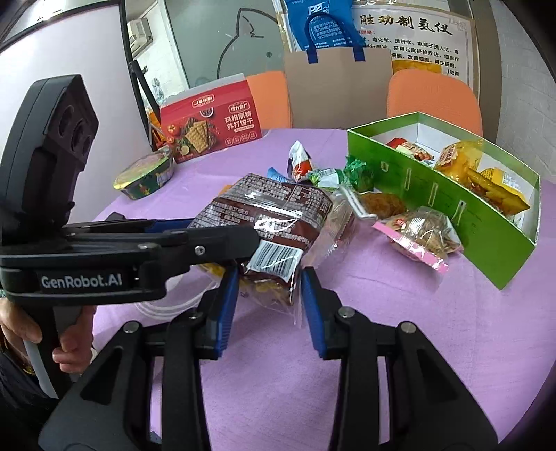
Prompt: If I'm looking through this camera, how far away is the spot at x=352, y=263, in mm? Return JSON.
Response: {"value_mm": 188}

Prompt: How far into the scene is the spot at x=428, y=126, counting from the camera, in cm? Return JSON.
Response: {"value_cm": 29.5}

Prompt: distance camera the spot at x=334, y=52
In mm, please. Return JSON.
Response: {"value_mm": 565}

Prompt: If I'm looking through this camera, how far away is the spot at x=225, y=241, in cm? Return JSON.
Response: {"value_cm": 11.3}

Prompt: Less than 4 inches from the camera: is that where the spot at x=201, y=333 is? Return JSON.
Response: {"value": true}

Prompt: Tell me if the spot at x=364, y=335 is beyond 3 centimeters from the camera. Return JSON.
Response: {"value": true}

